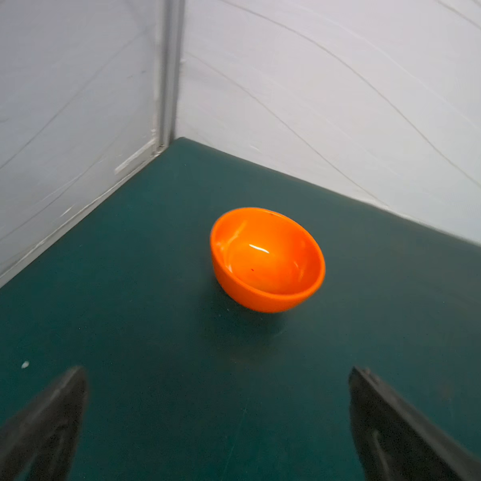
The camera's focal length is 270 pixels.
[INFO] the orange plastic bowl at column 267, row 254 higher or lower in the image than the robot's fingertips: Higher.
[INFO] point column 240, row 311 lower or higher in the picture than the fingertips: Higher.
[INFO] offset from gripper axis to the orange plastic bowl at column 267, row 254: 54 mm right, then 67 mm down.
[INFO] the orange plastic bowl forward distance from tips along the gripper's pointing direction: 193 mm.
